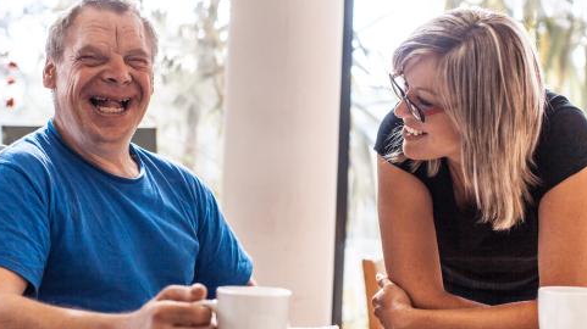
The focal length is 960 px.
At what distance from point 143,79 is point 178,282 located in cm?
35

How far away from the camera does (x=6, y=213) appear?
1312 mm

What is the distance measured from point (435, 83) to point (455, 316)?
39 cm

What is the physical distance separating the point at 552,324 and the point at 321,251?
1815 mm

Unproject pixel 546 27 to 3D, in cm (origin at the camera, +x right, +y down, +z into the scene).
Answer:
(83, -45, 322)

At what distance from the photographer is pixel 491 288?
5.66 feet

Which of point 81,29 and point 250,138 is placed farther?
point 250,138

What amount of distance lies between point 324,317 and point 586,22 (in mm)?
1299

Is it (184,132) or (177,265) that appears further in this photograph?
(184,132)

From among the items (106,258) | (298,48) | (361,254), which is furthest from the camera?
(361,254)

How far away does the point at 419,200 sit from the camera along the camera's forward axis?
5.56 feet

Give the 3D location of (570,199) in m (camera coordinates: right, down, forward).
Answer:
(0.44, 0.06, 1.55)

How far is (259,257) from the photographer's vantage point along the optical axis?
298 cm

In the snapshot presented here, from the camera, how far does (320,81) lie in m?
2.99

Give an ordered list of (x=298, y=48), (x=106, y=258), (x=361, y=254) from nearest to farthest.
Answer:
(x=106, y=258), (x=298, y=48), (x=361, y=254)

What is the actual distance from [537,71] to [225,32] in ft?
6.97

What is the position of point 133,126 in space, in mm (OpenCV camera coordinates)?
(-271, -65, 1624)

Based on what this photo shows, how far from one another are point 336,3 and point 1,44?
1.75 meters

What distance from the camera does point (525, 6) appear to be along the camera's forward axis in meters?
3.23

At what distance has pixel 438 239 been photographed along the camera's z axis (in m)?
1.76

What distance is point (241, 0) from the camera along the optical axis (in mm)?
2980

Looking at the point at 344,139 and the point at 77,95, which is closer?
the point at 77,95

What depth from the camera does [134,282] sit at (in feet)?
4.84
